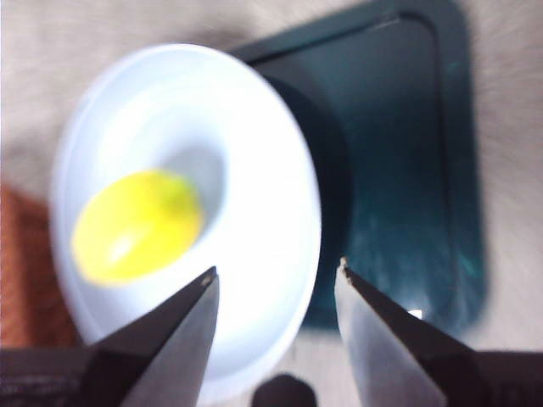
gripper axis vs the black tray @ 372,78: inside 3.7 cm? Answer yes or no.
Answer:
No
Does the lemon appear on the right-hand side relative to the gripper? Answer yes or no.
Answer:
No
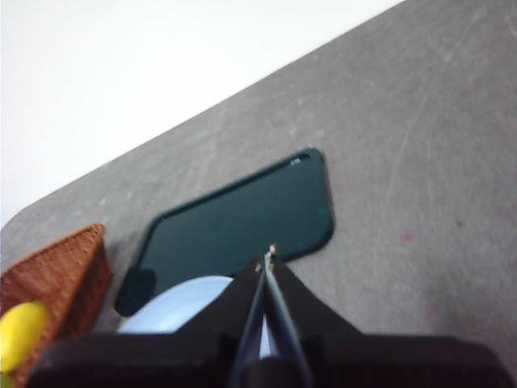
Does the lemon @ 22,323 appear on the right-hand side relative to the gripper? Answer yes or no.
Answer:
No
